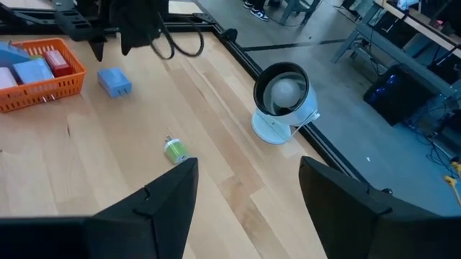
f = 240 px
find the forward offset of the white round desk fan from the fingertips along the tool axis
0.359 m
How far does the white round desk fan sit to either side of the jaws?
Right by 0.096 m
